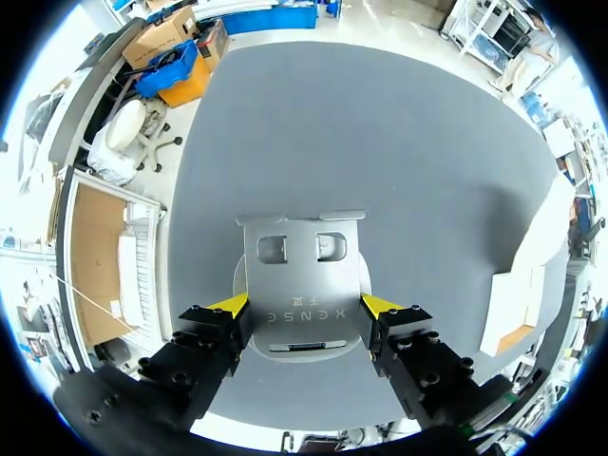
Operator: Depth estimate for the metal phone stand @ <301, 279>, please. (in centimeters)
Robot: 9.5 cm
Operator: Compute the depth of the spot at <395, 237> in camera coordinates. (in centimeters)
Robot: 22.5 cm
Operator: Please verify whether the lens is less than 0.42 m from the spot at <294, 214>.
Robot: Yes
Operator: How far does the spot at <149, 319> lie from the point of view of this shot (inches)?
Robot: 32.4 in
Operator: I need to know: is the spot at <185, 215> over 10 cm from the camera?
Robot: Yes
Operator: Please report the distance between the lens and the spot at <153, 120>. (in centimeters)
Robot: 101.1 cm
